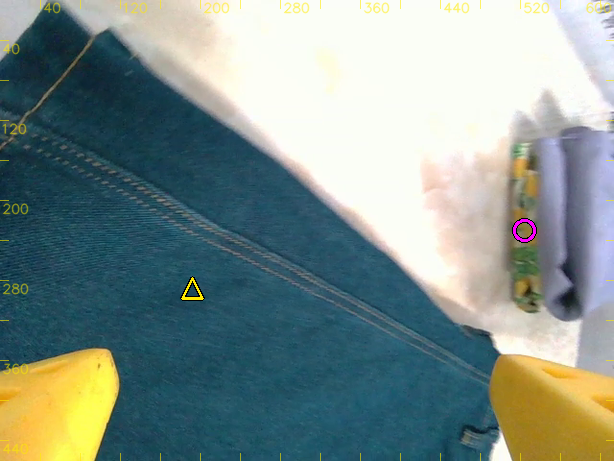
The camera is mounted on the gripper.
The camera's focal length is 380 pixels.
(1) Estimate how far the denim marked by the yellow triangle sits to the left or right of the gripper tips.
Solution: left 5.3 cm
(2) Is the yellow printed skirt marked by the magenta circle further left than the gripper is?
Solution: nope
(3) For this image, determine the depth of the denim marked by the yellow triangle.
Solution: 17.8 cm
